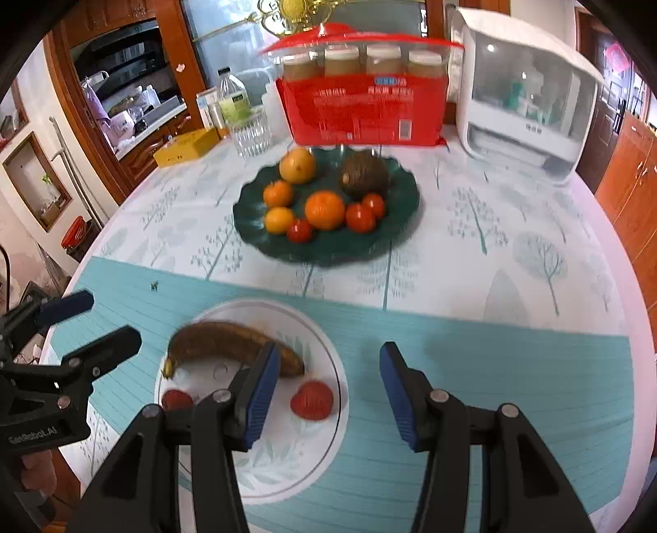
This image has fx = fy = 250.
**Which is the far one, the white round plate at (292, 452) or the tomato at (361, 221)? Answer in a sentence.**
Between the white round plate at (292, 452) and the tomato at (361, 221), the greater distance from the camera belongs to the tomato.

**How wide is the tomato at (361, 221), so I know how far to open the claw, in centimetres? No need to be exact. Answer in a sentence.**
To fit around the tomato at (361, 221), the fingers should spread 3 cm.

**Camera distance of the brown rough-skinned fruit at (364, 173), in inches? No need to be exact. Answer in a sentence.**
From where the picture was taken, the brown rough-skinned fruit at (364, 173) is about 10 in away.

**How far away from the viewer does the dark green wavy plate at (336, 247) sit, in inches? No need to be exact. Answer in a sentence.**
In this image, the depth of the dark green wavy plate at (336, 247) is roughly 11 in.

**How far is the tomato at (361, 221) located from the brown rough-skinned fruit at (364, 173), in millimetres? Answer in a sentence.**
A string stretched from the tomato at (361, 221) to the brown rough-skinned fruit at (364, 173) would measure 59 mm.

